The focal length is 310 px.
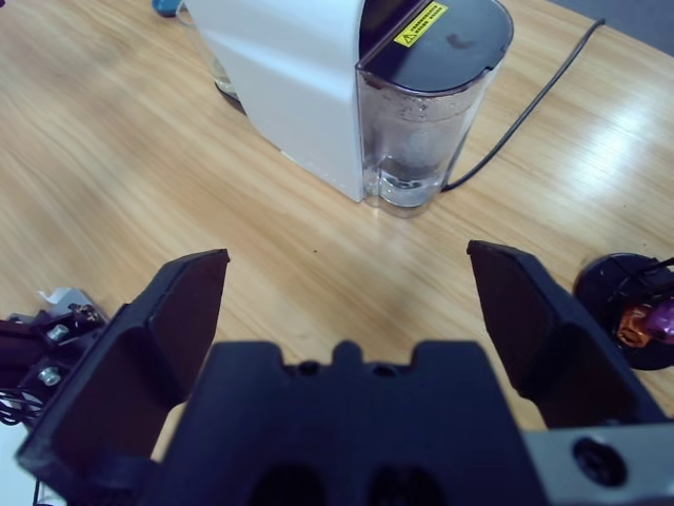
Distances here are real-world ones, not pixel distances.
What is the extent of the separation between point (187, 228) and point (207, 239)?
3.1 cm

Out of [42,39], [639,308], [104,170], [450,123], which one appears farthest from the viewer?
[42,39]

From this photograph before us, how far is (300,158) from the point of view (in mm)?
362

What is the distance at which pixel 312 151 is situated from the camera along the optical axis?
1.065 feet

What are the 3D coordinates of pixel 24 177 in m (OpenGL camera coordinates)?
(-0.439, 0.123, -0.413)

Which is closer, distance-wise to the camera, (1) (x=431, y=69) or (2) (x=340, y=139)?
(1) (x=431, y=69)

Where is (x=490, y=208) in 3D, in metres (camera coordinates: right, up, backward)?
(0.157, 0.065, -0.339)

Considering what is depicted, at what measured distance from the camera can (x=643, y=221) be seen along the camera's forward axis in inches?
12.53

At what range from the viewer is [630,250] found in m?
0.311

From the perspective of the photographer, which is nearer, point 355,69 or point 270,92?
point 355,69

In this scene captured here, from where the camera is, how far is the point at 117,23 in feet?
1.646

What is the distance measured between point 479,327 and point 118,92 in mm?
574

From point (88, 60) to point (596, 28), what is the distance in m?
0.748

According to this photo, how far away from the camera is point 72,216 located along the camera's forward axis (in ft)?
1.259

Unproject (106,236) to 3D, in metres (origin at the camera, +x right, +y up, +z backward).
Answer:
(-0.284, 0.037, -0.370)

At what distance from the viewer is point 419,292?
31.6 cm

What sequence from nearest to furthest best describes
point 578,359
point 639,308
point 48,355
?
point 578,359, point 639,308, point 48,355

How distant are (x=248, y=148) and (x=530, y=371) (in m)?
0.398

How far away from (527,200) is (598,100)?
171mm

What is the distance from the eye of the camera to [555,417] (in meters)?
0.078

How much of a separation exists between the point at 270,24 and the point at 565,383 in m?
0.265

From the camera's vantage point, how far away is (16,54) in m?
0.511
